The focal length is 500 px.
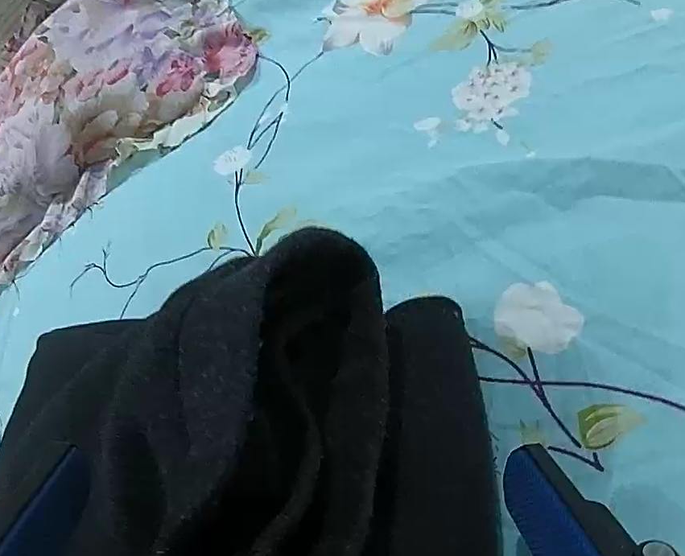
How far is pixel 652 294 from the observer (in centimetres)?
14.0

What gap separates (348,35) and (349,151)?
13.5 cm

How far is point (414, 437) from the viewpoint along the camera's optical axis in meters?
0.14

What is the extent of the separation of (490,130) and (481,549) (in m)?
0.18

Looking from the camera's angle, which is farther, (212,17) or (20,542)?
(212,17)

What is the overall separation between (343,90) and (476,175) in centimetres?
14.6

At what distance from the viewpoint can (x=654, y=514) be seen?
10.7cm

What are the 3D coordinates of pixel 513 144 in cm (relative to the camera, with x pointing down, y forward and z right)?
(-6.1, 21.2, 7.9)

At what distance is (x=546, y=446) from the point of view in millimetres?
141

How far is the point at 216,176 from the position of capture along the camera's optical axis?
344 mm

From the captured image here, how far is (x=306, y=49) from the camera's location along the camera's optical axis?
376 millimetres

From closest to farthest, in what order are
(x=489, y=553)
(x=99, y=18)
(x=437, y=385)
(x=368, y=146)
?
(x=489, y=553)
(x=437, y=385)
(x=368, y=146)
(x=99, y=18)

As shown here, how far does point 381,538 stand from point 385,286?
0.11m

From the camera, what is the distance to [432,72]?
0.28 meters

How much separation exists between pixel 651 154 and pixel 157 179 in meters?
0.36

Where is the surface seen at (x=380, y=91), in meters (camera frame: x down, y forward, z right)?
(-0.117, 0.296, 0.025)

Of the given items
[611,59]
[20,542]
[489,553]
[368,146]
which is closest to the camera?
[20,542]

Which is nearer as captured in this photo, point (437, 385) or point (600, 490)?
point (600, 490)

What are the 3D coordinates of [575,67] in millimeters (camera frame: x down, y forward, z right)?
(-104, 211, 117)

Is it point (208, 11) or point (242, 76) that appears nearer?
point (242, 76)

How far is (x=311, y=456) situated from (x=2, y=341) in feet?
1.50

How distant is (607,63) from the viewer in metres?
0.20

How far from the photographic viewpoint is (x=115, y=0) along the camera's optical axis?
422mm
